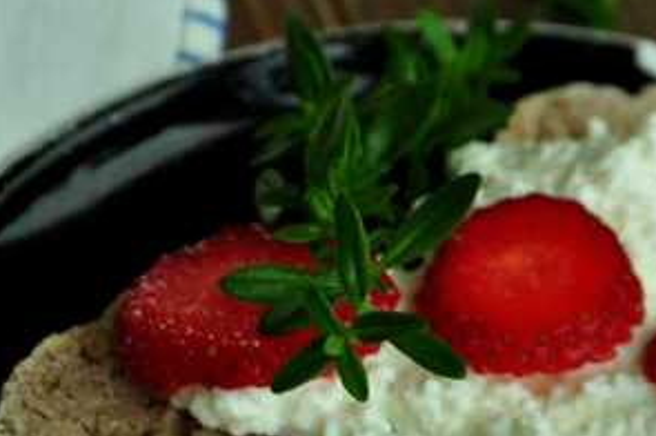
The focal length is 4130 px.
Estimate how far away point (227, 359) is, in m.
0.497
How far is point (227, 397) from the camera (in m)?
0.499
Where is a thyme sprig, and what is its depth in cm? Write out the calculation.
Position in the image: (370, 187)
Edge pixels: (290, 388), (436, 18)
Span in pixels = √((436 - 290)² + (388 - 18)²) = 398 px
True span ≈ 4.9 cm
Depth = focal length × true span / span in pixels = 4130 × 4.9 / 398 = 50.8 cm
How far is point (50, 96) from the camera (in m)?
0.551
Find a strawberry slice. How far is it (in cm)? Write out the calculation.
Position in the image: (210, 319)
Edge pixels: (118, 345), (390, 279)
Span in pixels = √((390 - 118)² + (345 - 279)²) = 280 px
True span ≈ 3.4 cm
Depth = focal length × true span / span in pixels = 4130 × 3.4 / 280 = 50.1 cm
